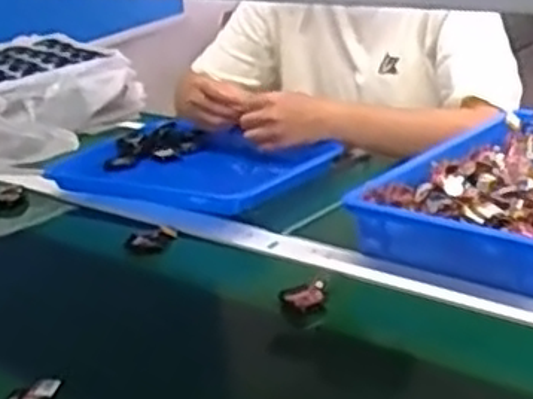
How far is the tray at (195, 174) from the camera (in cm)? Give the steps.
Edges: (44, 172), (343, 150)
Physical size ≈ 40.3 cm
Apparent size = sqrt((343 - 44)^2 + (172 - 150)^2) = 300 px
Focal length ≈ 920 px
Depth = focal length * physical size / apparent size = 920 * 40.3 / 300 = 123.6 cm
